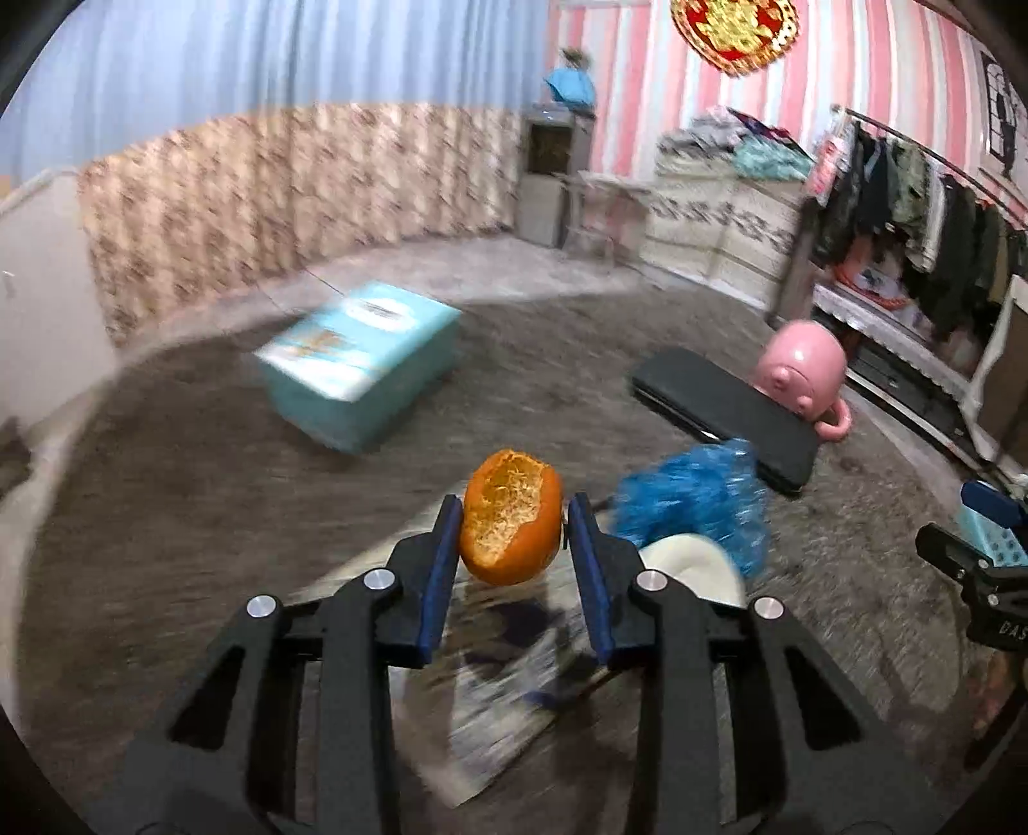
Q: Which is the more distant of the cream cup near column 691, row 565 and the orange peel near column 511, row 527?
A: The cream cup.
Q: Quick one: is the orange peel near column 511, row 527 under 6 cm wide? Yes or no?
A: Yes.
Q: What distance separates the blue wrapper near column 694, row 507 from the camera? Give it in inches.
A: 5.9 in.
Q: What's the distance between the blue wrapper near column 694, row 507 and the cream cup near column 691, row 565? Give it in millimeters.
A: 27 mm.
